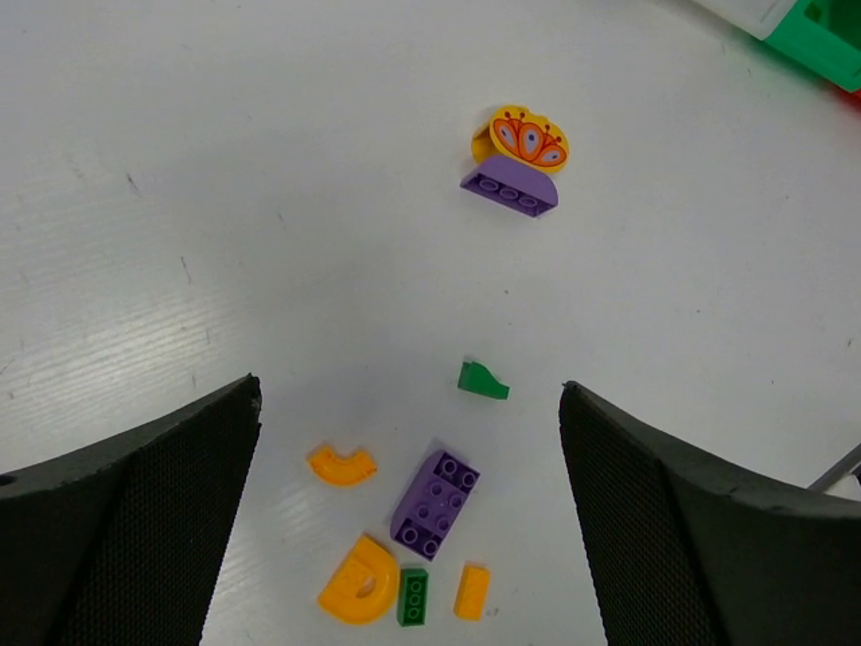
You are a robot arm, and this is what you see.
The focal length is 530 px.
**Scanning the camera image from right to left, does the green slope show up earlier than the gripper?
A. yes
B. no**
A. yes

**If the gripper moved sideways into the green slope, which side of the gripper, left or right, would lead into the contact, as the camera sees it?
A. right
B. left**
A. right

